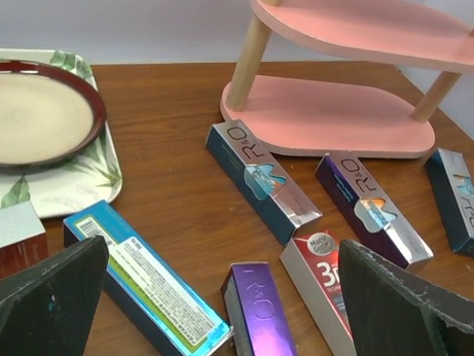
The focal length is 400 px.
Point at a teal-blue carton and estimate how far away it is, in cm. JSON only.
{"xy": [185, 329], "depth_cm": 34.8}
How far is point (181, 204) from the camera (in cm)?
49.1
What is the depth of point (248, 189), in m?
0.517
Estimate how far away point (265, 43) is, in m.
0.519
